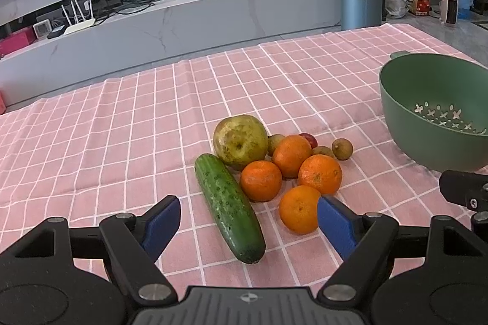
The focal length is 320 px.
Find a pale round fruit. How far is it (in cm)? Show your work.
Location: (241, 138)
Edges: (215, 152), (265, 128)
Apparent size = sqrt((265 - 215)^2 + (152 - 128)^2) = 55 px
Actual size ≈ 6.1 cm
Distance from the camera = focal length * actual size / apparent size = 320 * 6.1 / 55 = 35.5 cm
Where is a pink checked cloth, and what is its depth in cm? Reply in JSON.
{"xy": [83, 155], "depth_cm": 45.6}
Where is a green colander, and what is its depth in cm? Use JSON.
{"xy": [451, 113], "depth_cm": 36.0}
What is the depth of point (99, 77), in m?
1.799
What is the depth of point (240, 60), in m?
0.665
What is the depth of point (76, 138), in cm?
49.9
